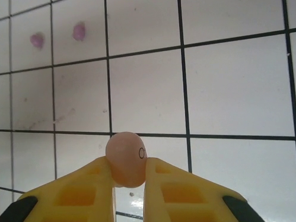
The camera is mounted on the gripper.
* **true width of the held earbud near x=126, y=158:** 0.014 m.
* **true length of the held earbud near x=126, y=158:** 0.021 m.
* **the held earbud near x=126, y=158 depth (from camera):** 0.083 m.
